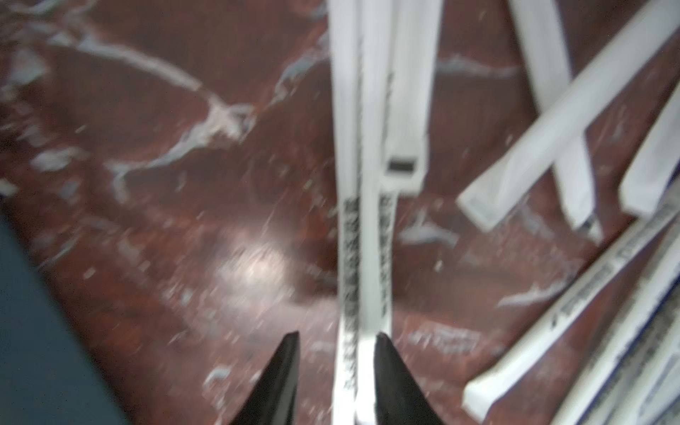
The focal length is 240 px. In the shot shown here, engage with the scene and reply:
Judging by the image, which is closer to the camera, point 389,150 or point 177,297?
point 389,150

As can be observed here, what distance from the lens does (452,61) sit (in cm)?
9.0

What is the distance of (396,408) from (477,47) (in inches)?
4.55

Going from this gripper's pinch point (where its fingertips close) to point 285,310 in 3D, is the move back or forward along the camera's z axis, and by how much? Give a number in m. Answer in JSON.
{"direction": "forward", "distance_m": 0.022}

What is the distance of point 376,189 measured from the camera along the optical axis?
96mm

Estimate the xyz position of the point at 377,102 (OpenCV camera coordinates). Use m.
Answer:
(0.015, -0.037, 0.088)

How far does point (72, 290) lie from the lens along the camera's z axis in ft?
0.377

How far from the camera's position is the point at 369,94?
87 mm

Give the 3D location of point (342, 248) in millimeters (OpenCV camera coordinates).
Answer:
(3, 16, 106)

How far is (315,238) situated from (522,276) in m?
0.099

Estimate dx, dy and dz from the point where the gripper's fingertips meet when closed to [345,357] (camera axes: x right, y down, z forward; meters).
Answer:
(0.004, 0.015, 0.019)

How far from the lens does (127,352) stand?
0.123 metres

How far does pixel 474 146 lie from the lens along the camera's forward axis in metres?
0.098

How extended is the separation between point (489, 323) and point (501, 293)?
0.016 meters

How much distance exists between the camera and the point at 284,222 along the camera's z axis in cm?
10.6

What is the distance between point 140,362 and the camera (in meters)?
0.125

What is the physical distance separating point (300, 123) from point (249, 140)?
0.022 metres

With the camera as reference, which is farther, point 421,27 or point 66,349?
point 66,349

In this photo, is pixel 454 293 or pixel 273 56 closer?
pixel 273 56

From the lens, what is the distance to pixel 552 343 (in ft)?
0.396

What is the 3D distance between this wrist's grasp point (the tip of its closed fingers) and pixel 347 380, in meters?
0.034

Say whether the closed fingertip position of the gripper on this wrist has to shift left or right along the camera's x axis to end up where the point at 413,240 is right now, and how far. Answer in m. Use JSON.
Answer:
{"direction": "right", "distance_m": 0.035}

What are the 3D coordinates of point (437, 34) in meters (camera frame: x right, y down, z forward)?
(0.038, -0.061, 0.088)

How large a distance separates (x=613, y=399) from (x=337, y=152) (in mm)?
182

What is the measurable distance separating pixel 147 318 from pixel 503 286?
0.174 meters
